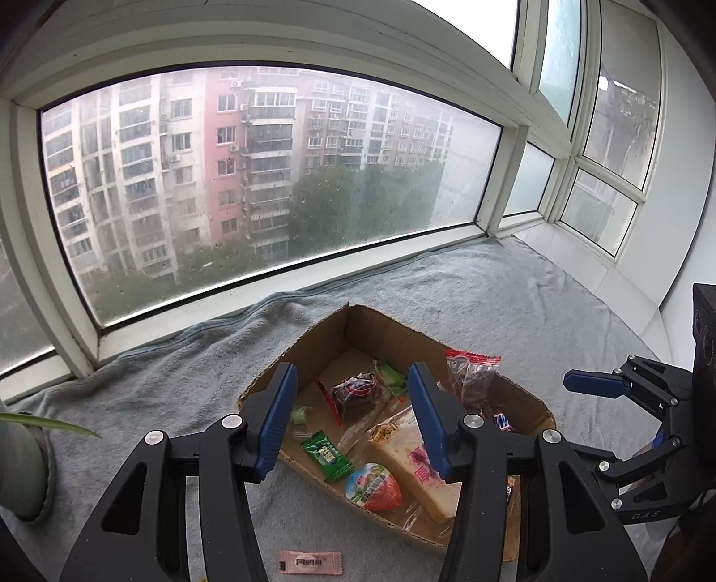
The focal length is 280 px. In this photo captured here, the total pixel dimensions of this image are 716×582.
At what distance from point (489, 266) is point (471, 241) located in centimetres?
11.4

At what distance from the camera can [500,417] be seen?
0.671 ft

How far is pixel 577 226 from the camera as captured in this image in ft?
3.102

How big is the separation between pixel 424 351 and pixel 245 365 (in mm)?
189

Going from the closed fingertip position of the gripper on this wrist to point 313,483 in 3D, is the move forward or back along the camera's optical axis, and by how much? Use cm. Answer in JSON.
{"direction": "forward", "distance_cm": 4.3}

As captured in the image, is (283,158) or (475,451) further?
(283,158)

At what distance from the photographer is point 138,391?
214 mm

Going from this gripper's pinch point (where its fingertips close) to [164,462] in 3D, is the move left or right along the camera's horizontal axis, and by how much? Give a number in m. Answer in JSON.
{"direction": "left", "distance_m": 0.050}

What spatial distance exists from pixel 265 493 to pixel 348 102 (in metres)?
0.428

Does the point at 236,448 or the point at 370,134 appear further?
the point at 370,134

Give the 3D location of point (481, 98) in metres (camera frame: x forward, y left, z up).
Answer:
(0.336, -0.217, 0.335)

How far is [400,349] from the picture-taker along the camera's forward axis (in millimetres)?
282

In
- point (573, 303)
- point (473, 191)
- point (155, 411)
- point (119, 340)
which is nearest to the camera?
point (155, 411)

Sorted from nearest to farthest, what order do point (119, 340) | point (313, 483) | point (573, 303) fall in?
point (313, 483) < point (119, 340) < point (573, 303)

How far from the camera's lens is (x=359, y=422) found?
0.782 ft

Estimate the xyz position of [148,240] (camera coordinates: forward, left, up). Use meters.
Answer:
(0.238, 0.227, 0.063)

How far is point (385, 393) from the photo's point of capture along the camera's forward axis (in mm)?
267

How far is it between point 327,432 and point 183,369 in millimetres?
172

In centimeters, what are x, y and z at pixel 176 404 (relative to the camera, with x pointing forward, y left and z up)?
(22.0, 17.7, -10.9)

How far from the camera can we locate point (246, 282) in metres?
0.351

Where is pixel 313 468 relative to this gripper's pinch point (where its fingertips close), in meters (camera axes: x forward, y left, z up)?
(0.067, 0.033, -0.109)

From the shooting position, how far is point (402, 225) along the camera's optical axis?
0.497 metres

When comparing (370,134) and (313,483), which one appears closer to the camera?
(313,483)

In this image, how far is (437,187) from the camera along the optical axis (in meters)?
0.496

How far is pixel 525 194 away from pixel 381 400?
3.147 feet

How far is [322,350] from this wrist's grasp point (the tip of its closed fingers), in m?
0.148

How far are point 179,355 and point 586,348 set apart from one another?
24.86 inches
